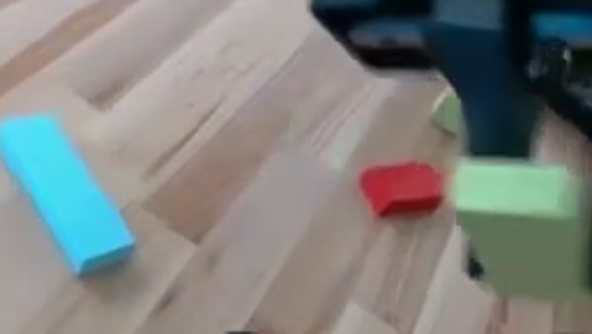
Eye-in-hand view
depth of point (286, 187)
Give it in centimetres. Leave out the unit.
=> 47.0
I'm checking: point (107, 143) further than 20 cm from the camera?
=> Yes
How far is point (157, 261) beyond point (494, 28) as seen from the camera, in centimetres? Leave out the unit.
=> 15.9
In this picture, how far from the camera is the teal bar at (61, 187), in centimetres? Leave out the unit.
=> 38.0
